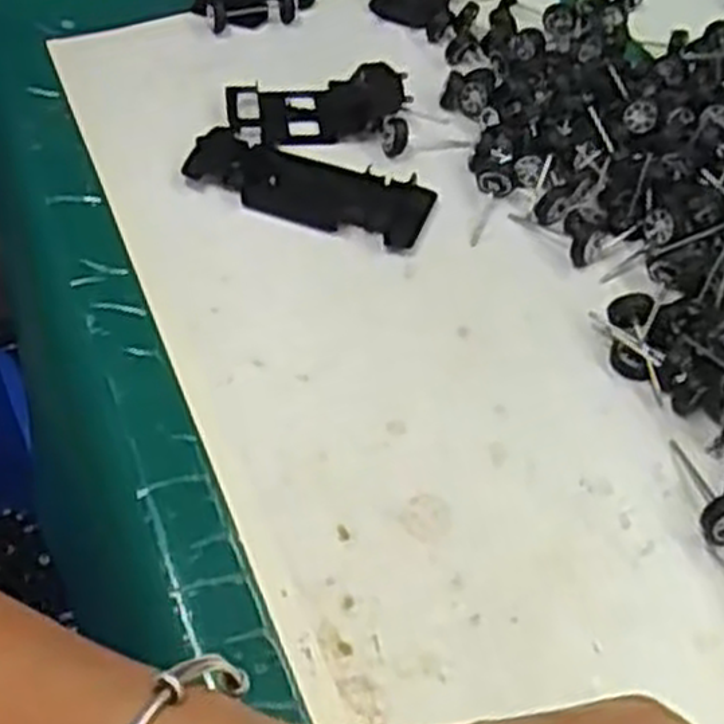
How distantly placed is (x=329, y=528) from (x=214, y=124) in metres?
0.24

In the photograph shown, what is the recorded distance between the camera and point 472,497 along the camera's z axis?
0.43 m

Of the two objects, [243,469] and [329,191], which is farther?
[329,191]

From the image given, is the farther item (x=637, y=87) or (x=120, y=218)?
(x=637, y=87)

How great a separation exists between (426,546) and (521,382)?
91 millimetres

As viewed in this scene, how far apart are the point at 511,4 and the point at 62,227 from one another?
0.31m

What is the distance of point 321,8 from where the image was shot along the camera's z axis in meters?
0.64

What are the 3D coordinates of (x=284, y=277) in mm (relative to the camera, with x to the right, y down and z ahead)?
(-37, -40, 492)

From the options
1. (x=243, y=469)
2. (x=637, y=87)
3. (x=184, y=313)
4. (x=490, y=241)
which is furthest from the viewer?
(x=637, y=87)

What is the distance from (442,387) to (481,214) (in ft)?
0.37

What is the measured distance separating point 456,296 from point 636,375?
0.08m

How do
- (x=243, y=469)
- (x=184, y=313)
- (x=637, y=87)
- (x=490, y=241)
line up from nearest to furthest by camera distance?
(x=243, y=469), (x=184, y=313), (x=490, y=241), (x=637, y=87)

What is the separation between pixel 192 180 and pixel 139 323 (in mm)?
95

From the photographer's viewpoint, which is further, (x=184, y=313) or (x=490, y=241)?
(x=490, y=241)

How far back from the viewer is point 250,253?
1.652ft

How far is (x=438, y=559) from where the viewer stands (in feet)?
1.35

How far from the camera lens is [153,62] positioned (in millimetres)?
591

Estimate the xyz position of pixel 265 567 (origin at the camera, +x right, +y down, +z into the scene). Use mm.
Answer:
(-37, 76, 400)

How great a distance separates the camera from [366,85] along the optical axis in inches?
22.64

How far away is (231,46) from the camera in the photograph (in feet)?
2.00

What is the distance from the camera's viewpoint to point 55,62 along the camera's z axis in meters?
0.59

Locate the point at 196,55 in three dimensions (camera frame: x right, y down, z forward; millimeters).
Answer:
(-97, -181, 599)

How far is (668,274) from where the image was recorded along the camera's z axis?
0.51 m
